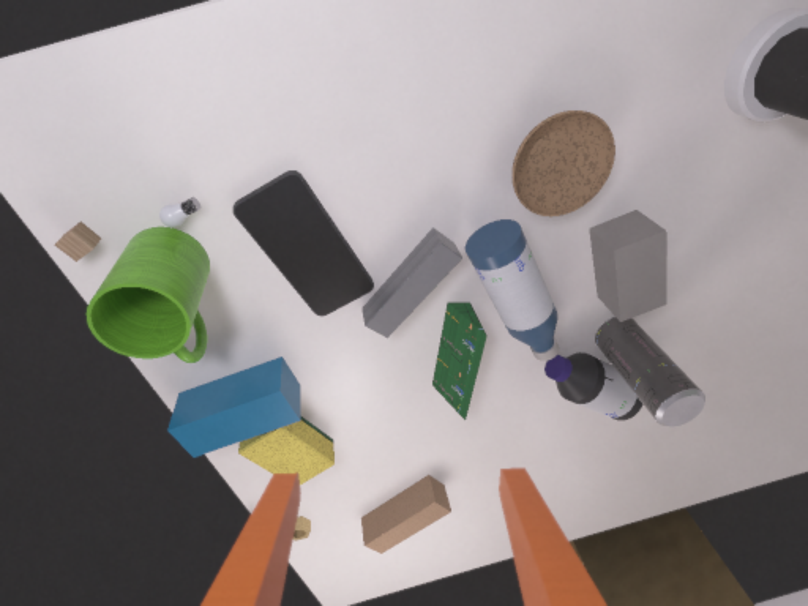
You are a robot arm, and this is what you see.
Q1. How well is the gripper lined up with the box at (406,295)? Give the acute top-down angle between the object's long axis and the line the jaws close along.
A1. 50 degrees.

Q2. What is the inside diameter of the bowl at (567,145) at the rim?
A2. 0.09 metres.

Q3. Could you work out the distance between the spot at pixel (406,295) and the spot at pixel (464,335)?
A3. 0.09 metres.

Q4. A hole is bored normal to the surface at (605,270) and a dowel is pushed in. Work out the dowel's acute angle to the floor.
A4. 0 degrees.

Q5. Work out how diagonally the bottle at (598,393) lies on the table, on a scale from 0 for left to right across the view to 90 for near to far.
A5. 33 degrees.

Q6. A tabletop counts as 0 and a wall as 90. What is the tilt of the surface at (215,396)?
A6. 90 degrees.

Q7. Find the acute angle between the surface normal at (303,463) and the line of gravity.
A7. 0 degrees.

